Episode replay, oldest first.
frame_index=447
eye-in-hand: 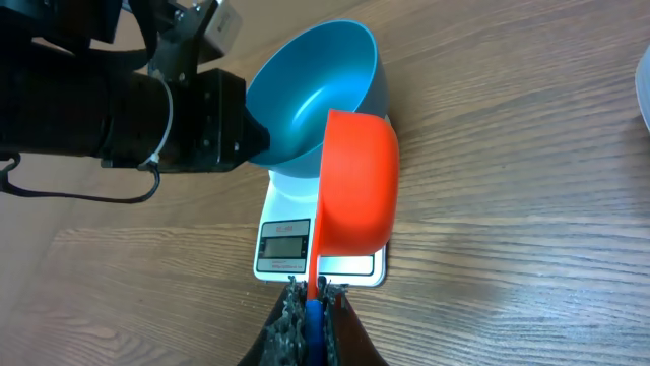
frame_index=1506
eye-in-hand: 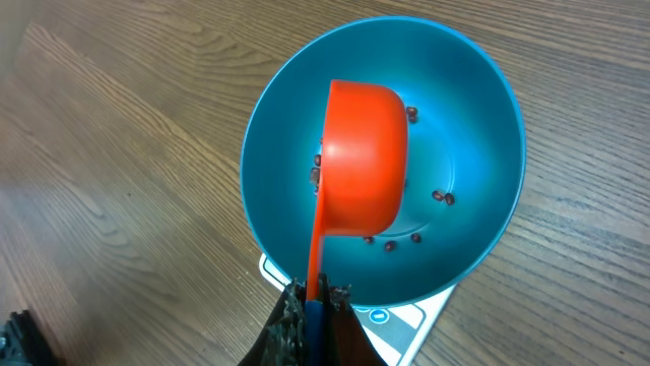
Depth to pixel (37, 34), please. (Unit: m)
About 0.617m.
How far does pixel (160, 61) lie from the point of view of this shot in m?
About 0.442m.
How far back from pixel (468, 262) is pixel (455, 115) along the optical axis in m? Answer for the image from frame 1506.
About 0.061m.
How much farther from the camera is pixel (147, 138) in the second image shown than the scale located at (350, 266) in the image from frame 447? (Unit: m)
0.131m.
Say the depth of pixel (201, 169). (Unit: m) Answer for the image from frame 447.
About 0.231m.
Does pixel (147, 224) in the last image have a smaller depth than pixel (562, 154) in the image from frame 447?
No.
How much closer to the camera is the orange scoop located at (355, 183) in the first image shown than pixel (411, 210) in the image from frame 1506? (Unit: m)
0.118m.
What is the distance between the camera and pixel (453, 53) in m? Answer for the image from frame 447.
About 0.367m.
